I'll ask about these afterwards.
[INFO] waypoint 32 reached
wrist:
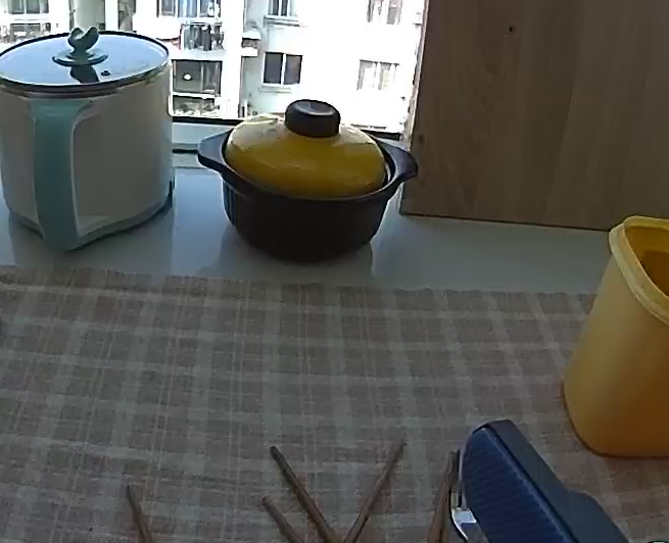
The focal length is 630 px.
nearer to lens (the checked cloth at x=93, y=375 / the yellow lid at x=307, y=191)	The checked cloth.
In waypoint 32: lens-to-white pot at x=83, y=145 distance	18 in.
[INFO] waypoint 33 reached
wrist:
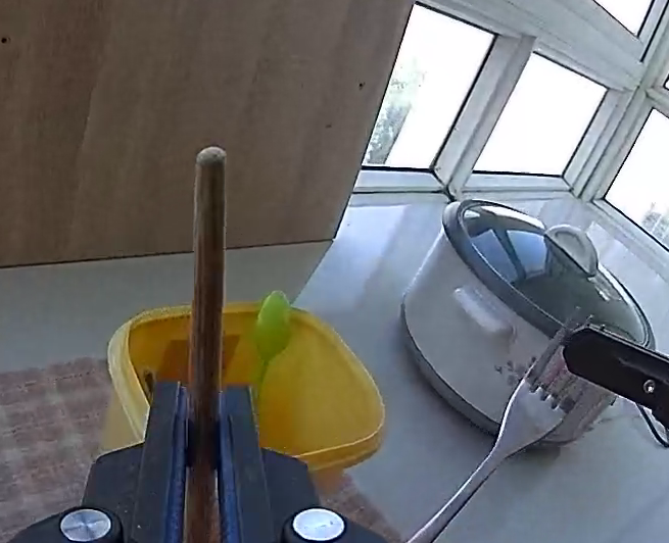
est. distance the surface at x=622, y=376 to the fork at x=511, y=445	2 in.
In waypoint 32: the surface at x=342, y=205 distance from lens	20 in.
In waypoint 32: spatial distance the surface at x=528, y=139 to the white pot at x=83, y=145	17 in.
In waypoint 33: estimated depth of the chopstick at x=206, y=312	4 in.
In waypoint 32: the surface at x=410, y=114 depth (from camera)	25 in.
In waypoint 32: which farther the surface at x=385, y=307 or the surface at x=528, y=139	The surface at x=528, y=139.
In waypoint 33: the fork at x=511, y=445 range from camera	9 in.
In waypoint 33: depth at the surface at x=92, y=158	20 in.
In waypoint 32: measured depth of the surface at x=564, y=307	22 in.
